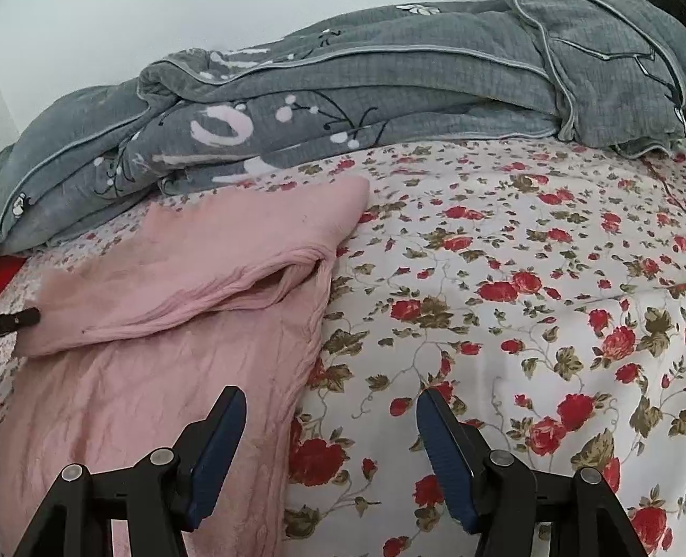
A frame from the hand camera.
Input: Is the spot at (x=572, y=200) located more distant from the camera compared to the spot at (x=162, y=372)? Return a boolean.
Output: true
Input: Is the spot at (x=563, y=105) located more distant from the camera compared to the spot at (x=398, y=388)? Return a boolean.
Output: true
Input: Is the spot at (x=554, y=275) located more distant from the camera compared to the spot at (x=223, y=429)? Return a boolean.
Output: true
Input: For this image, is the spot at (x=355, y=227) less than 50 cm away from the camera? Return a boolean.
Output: true
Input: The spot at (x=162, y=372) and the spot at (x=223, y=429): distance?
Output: Around 12.2 cm, point to point.
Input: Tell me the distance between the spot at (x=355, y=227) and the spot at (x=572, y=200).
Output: ~20.2 cm
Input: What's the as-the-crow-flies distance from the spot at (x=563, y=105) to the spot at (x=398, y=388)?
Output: Just about 42.0 cm.
